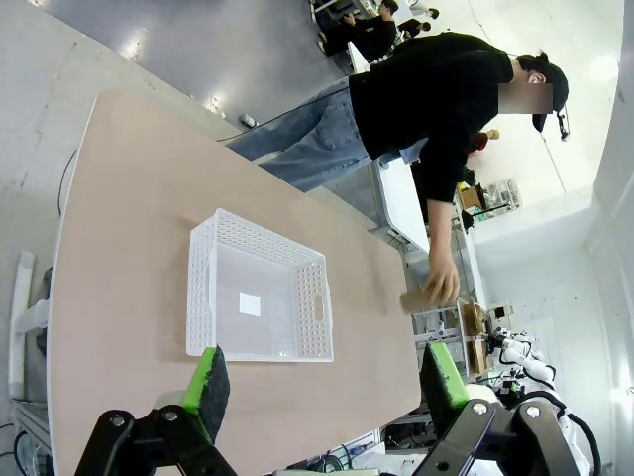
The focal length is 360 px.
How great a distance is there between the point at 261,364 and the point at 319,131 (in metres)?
0.84

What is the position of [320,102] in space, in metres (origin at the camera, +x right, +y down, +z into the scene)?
(0.013, -0.496, 1.202)

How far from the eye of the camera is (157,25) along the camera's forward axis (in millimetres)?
1678

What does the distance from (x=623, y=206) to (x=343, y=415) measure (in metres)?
3.41

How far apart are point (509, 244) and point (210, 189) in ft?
13.86

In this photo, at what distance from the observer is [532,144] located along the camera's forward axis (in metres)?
3.83

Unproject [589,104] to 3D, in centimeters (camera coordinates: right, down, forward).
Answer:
(320.3, -162.4, 310.2)

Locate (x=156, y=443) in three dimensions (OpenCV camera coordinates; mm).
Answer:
(-46, 57, 84)

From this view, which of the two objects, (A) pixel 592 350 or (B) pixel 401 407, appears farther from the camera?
(A) pixel 592 350

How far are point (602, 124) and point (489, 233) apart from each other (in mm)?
2008

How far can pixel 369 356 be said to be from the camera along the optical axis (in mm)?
923

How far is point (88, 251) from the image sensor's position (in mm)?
383

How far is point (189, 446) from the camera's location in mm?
77

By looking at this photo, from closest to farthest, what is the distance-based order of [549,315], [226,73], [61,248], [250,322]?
[61,248] < [250,322] < [226,73] < [549,315]

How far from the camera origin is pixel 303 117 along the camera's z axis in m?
1.25

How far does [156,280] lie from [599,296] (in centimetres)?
501.8

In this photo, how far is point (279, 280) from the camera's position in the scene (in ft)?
2.27

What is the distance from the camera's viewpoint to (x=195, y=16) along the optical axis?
1984 mm

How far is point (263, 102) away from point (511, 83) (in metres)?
1.89

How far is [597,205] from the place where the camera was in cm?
314.4

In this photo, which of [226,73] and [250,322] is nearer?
[250,322]

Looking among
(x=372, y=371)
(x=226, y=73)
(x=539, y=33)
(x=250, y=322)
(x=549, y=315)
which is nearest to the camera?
(x=250, y=322)

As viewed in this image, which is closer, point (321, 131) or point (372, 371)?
point (372, 371)
